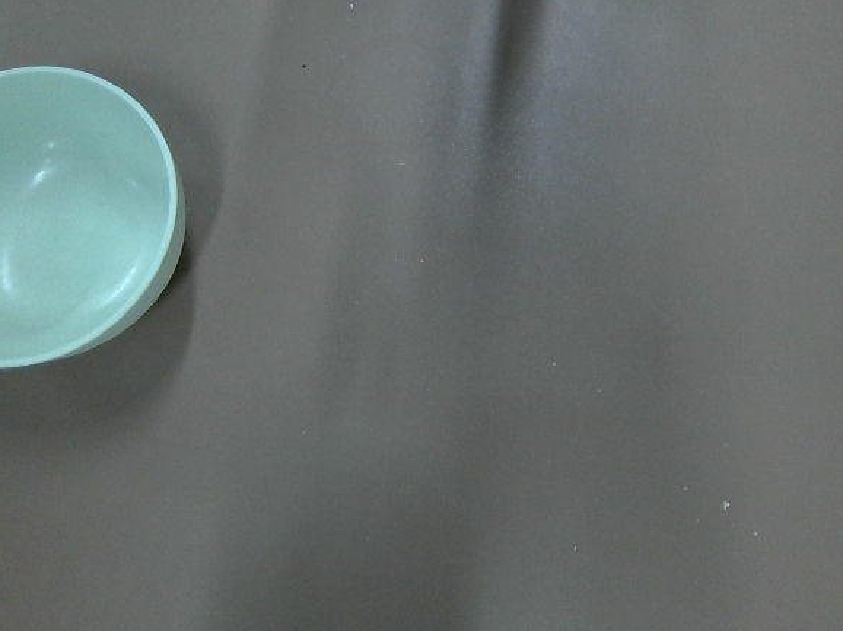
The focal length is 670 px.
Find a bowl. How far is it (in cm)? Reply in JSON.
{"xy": [61, 214], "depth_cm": 33.9}
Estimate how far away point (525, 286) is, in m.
0.334
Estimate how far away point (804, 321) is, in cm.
32.8
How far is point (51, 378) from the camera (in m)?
0.329
